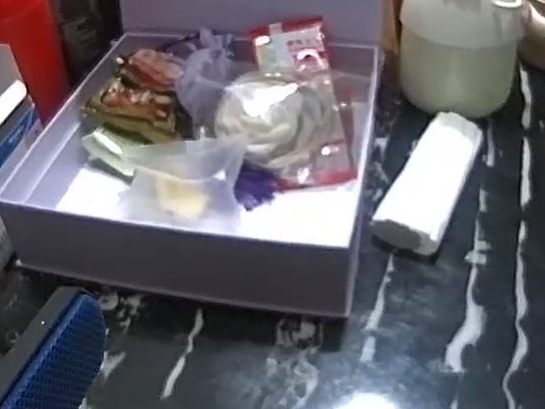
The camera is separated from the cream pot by forty-five centimetres.
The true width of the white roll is four centimetres.
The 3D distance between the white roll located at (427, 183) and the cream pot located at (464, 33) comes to twelve centimetres.
